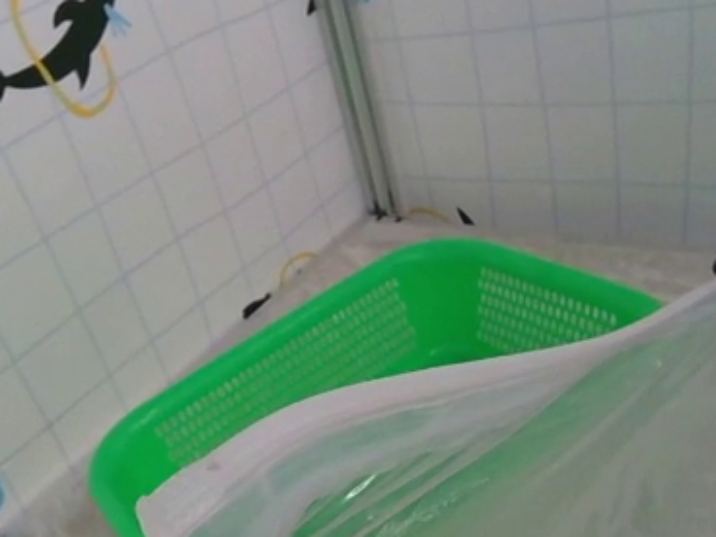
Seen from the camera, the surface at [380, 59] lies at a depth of 0.932 m.
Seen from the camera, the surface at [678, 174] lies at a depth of 0.808 m.
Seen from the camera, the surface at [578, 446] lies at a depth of 0.149 m.
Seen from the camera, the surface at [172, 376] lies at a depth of 0.797 m.
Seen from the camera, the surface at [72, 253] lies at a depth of 0.682 m.
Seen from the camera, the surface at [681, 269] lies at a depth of 0.735 m.
